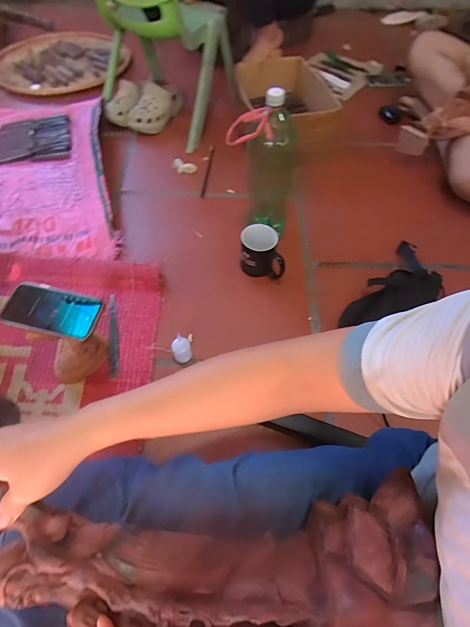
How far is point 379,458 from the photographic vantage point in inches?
16.64

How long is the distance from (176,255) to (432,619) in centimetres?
77.7

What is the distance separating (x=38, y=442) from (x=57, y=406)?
379 mm

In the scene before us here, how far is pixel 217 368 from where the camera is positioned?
1.078 feet

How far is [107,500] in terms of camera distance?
15.39 inches

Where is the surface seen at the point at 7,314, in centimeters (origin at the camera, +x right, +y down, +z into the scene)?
(-35.3, 0.1, 51.8)

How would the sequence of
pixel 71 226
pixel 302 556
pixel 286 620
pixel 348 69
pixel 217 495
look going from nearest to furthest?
pixel 286 620 < pixel 302 556 < pixel 217 495 < pixel 71 226 < pixel 348 69

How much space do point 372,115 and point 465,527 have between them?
1.298 m

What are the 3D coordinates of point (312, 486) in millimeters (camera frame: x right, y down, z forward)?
(93, 208, 401)

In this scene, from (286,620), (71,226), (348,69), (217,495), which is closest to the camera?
(286,620)

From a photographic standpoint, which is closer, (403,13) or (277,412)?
(277,412)

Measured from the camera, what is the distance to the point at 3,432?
30.2 cm

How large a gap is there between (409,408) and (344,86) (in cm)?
135.4

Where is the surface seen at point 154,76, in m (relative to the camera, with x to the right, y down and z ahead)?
(-0.289, -0.856, 1.209)

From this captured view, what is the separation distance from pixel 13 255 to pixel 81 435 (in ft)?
2.222

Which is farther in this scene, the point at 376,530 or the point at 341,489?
the point at 341,489

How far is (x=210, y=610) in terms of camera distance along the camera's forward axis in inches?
11.41

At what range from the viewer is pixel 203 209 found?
0.889 metres

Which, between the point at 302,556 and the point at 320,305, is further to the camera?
the point at 320,305

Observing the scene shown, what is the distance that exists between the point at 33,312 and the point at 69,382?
0.185 m

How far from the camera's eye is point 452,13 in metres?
1.622

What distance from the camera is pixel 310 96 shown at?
1031 millimetres

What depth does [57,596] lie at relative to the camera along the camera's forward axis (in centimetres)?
32.1
